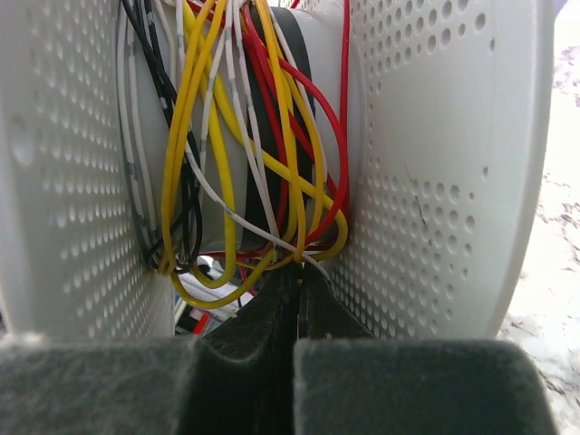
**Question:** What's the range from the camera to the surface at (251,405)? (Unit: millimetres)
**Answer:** 53

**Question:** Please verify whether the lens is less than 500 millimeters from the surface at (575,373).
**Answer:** Yes.

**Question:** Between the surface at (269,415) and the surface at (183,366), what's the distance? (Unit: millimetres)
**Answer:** 33

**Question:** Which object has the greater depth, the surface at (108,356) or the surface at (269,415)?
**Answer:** surface at (269,415)

